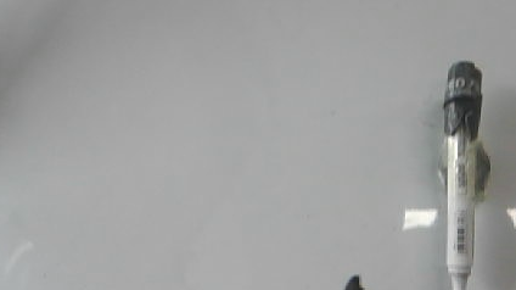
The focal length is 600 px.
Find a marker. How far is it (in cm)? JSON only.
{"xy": [463, 149], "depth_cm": 32.5}
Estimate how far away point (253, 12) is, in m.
0.371
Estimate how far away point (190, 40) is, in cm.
37.1
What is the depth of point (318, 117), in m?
0.363
